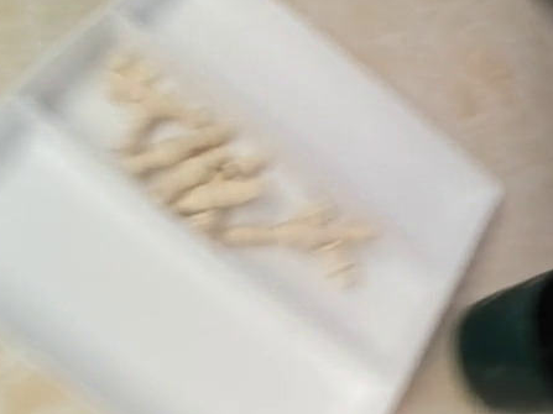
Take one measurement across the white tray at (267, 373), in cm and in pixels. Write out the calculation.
Actual span ≈ 28.2 cm
Edges: (28, 76), (408, 376)
Span in the image = √((408 − 28)² + (376 − 76)²) = 484 px
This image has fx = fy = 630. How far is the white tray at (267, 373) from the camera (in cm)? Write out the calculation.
Depth = focal length × actual span ÷ span in the image = 630 × 28.2 ÷ 484 = 36.7 cm
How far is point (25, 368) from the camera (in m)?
0.300
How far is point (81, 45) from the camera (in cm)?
35.7
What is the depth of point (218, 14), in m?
0.409
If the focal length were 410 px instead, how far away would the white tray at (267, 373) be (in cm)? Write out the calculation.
Depth = focal length × actual span ÷ span in the image = 410 × 28.2 ÷ 484 = 23.9 cm
